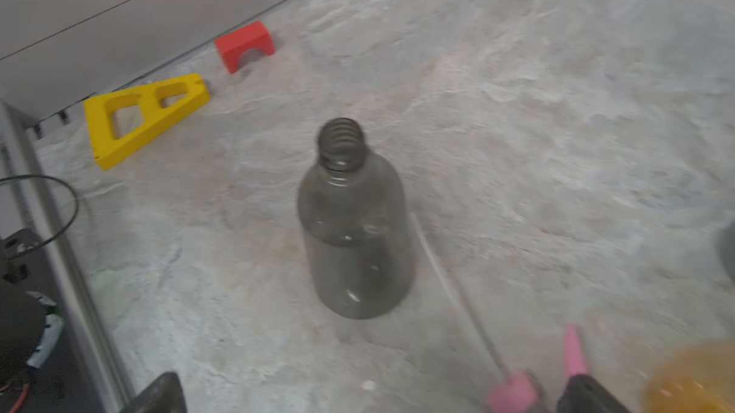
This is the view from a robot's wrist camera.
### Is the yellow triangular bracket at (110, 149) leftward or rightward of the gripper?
left

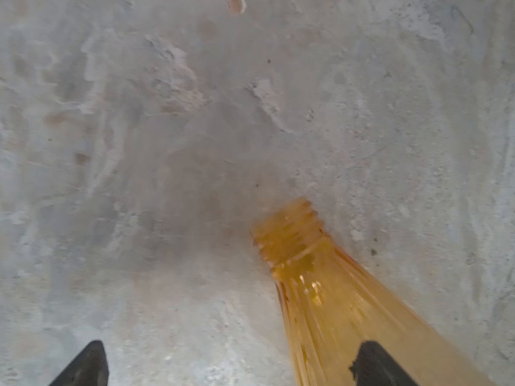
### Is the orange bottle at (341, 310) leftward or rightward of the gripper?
right

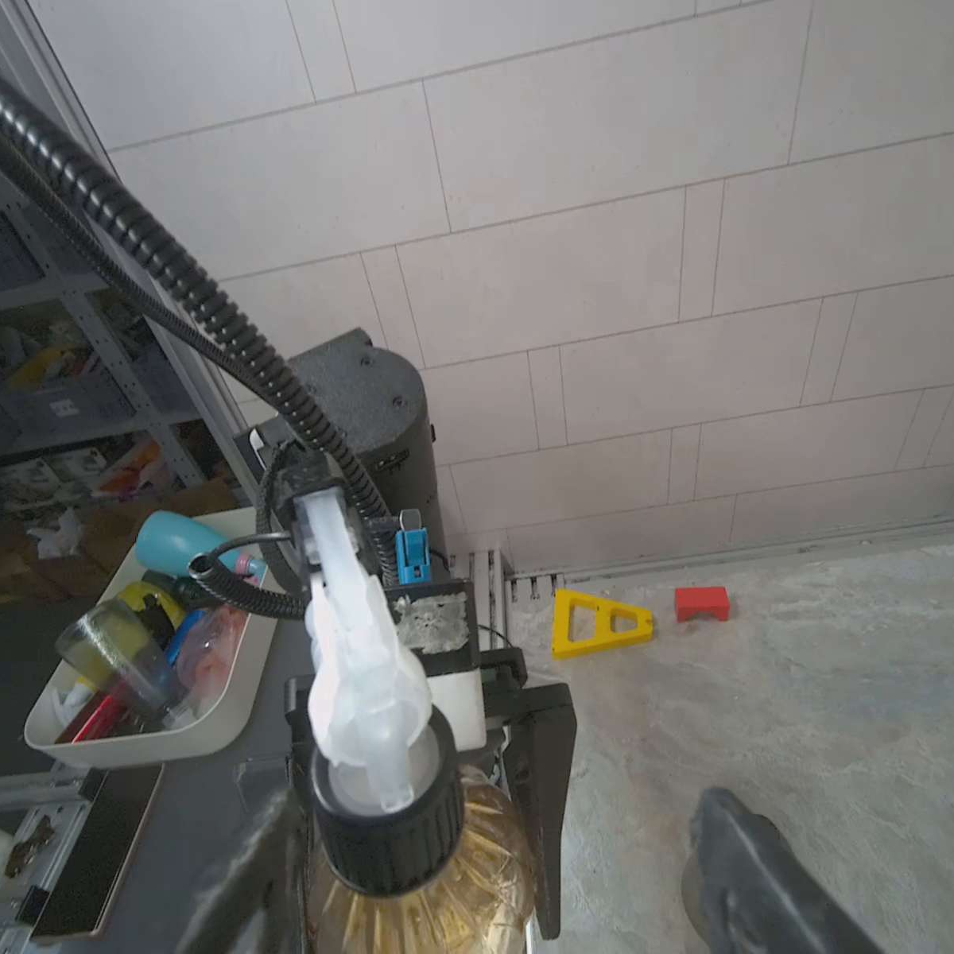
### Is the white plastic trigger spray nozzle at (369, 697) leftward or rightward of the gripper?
left

